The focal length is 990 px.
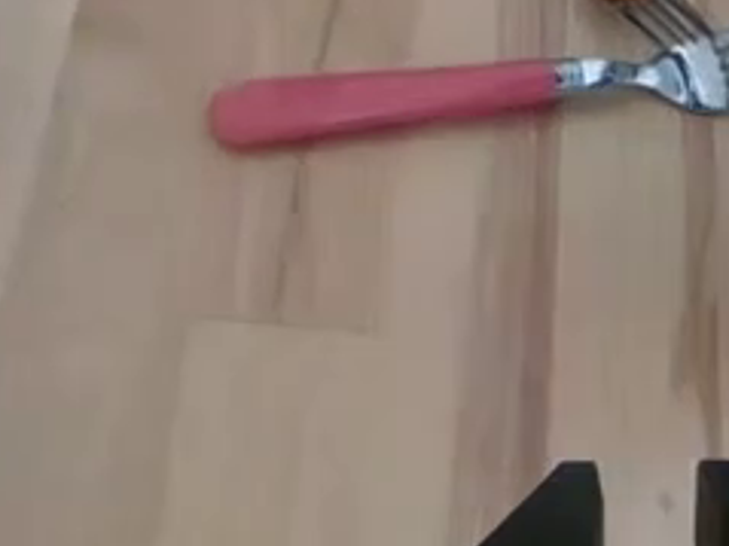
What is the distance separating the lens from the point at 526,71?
0.280 metres

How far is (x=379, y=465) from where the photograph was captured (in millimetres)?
243

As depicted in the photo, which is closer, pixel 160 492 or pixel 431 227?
pixel 160 492

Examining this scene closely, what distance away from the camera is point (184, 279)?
0.263 m

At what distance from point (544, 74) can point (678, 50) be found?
0.046 metres

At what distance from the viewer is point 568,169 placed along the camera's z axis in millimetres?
278

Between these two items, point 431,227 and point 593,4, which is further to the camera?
point 593,4

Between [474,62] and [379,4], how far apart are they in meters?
0.033

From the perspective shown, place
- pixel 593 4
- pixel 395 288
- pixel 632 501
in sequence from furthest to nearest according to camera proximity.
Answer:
1. pixel 593 4
2. pixel 395 288
3. pixel 632 501

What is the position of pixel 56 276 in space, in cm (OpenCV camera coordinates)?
(-7.4, 0.1, 26.3)

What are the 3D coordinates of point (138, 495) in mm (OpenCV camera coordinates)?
(-51, 52, 240)

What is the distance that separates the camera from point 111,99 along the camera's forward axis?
0.285 metres

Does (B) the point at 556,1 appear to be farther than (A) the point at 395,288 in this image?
Yes

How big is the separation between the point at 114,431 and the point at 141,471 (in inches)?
0.47

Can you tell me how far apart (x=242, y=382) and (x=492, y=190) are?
85 mm

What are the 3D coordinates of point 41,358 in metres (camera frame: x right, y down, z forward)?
(-0.076, 0.021, 0.255)

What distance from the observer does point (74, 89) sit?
11.22 inches

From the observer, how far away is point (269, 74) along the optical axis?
0.946 feet

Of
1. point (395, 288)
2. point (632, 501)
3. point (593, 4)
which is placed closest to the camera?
point (632, 501)

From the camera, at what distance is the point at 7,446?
0.805ft

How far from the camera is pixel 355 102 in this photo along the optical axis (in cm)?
27.8

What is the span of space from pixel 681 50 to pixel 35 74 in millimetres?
182

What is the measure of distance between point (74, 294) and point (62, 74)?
2.54 inches
